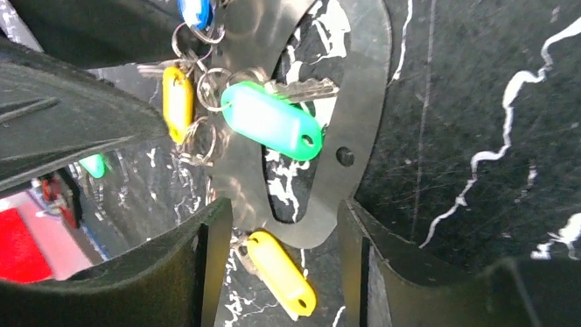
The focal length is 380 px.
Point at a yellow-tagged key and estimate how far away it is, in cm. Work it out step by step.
Position in the image: (282, 277)
Opposite edges: (250, 235), (310, 313)
Span in pixels = √((310 − 250)² + (313 − 235)²) = 98 px
Real span ≈ 5.0 cm
Distance = focal length × real span / span in pixels = 380 × 5.0 / 98 = 19.4 cm
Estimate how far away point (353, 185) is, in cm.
14.7
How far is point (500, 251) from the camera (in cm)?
11.7
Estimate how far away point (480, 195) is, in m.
0.115
